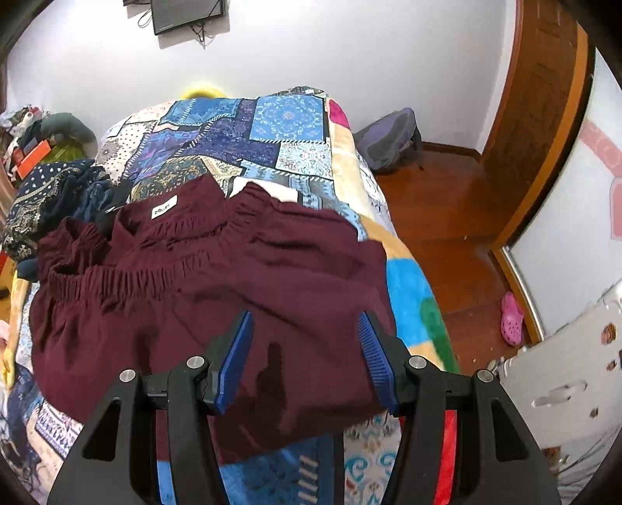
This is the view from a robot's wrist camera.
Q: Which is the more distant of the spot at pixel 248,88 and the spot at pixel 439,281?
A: The spot at pixel 248,88.
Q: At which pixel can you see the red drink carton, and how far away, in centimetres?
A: No red drink carton in view, so I can't say.
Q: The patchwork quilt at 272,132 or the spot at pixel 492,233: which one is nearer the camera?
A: The patchwork quilt at 272,132, I think.
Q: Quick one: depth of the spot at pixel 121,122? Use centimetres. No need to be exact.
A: I'd say 50 cm.
